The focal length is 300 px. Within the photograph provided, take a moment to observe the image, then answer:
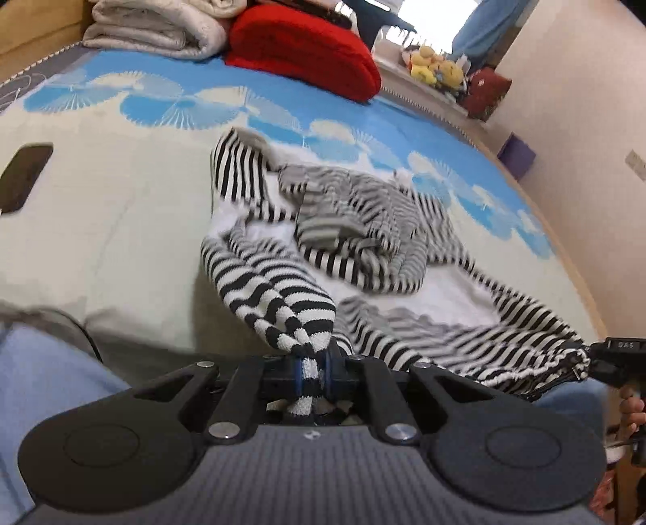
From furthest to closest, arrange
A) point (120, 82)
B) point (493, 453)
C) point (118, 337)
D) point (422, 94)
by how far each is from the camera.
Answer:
1. point (422, 94)
2. point (120, 82)
3. point (118, 337)
4. point (493, 453)

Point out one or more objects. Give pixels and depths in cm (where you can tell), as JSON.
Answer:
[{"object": "rolled cream blanket", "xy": [158, 28]}, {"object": "bed", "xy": [120, 225], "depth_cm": 31.2}, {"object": "folded red blanket", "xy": [298, 53], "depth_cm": 82.9}, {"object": "black-and-white striped garment", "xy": [355, 242]}]

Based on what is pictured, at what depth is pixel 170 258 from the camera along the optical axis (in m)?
0.317

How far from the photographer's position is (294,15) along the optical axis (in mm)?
741

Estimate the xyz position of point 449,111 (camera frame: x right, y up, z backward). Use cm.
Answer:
(80.9, 96.4, -151.3)

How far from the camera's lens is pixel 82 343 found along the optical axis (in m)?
0.221

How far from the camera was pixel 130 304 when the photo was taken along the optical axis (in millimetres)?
263

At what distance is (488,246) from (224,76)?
888mm

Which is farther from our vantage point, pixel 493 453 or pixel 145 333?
pixel 145 333

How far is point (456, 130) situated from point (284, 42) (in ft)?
3.964

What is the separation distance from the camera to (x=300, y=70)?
35.26 inches

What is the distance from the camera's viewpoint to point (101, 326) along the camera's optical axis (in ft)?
0.776

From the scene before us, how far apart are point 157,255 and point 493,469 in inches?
13.81

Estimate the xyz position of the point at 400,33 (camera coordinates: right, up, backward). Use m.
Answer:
(0.683, 1.904, -1.795)

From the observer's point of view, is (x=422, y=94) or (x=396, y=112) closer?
(x=396, y=112)

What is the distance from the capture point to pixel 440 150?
1.044 m

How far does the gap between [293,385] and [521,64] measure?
2.287 m

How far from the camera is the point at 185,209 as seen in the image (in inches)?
14.60
